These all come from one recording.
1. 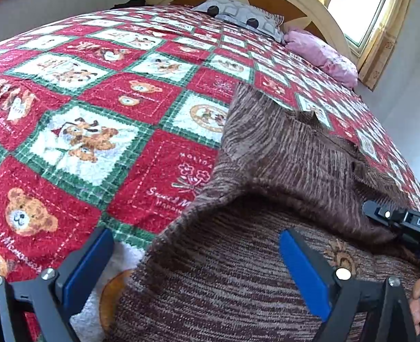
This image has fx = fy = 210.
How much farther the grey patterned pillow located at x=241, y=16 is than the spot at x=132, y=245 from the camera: 38.1 inches.
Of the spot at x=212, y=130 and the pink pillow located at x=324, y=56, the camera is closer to the spot at x=212, y=130.
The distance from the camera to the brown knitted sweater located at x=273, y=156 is 7.5 inches.
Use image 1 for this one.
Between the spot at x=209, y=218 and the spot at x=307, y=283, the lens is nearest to the spot at x=307, y=283.
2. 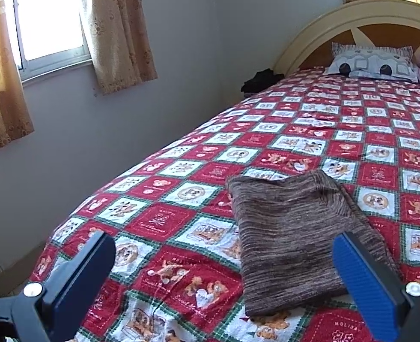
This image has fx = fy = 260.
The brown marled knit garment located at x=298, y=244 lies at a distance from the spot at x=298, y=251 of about 0.6 inches.
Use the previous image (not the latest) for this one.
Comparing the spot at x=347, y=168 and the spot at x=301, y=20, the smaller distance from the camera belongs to the spot at x=347, y=168.
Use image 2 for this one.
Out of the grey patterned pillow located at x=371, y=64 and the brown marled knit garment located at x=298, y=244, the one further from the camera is the grey patterned pillow.
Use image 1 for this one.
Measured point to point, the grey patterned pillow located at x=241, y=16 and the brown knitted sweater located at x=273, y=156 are 51.9 inches apart.
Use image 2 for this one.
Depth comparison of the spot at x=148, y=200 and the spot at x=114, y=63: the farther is the spot at x=114, y=63.
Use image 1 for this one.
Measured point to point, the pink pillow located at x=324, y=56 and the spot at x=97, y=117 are 55.2 inches apart.
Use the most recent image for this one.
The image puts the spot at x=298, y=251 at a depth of 12.2 inches.
